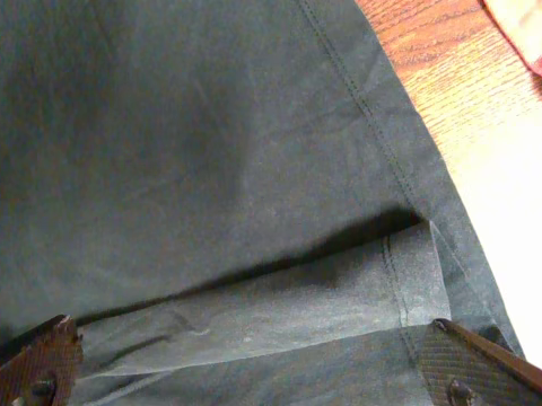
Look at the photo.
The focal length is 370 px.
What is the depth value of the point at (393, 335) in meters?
0.22 m
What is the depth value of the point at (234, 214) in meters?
0.23 m
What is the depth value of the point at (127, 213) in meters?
0.25 m
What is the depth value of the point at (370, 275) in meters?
0.21 m
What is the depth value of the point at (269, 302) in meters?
0.23 m
